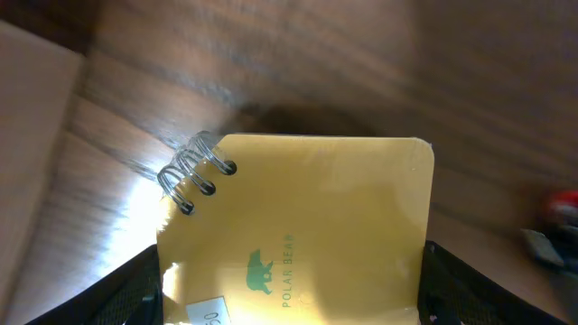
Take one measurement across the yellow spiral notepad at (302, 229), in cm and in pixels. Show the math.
Real span ≈ 7.2 cm
Edge pixels: (158, 229), (425, 229)
Apparent span = 425 − 158 = 267 px
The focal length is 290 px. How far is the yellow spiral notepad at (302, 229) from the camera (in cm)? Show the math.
Distance = focal length × real span / apparent span = 290 × 7.2 / 267 = 7.8 cm
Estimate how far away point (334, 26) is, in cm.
10.3
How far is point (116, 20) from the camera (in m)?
0.102
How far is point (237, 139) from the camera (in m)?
0.075
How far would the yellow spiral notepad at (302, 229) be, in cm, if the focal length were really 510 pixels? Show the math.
Distance = focal length × real span / apparent span = 510 × 7.2 / 267 = 13.8 cm
